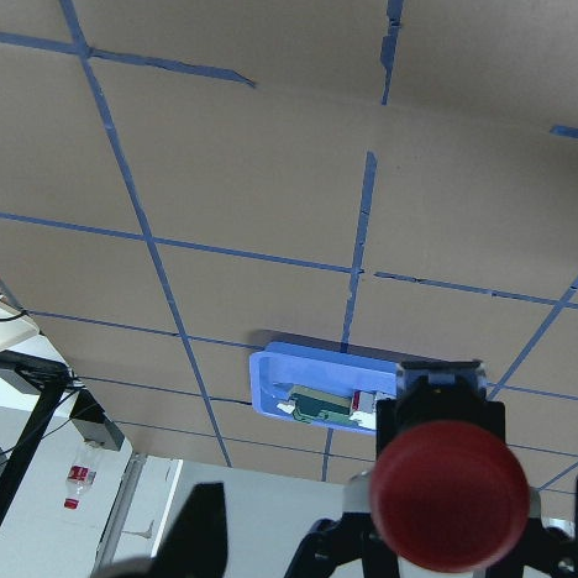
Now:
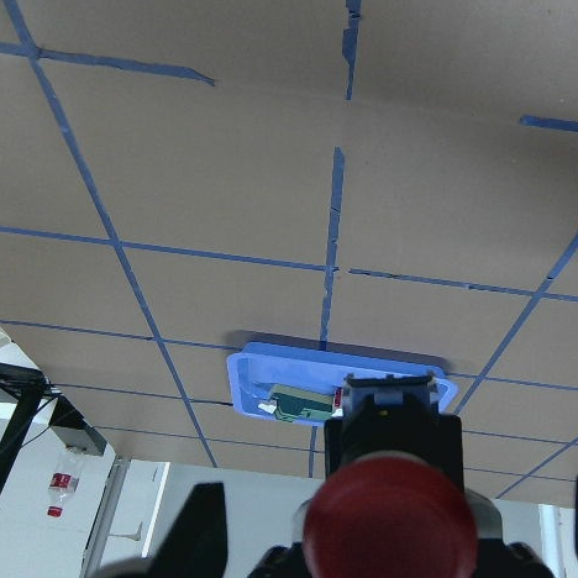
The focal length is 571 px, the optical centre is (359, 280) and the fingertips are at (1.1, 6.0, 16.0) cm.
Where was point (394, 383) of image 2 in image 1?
[446, 366]
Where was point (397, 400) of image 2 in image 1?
[449, 381]
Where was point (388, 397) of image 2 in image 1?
[441, 378]
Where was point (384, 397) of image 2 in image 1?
[437, 377]
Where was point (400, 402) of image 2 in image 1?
[452, 382]
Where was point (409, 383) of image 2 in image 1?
[459, 367]
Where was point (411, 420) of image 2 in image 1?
[463, 399]
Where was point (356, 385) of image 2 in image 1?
[408, 368]
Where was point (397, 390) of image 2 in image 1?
[448, 373]
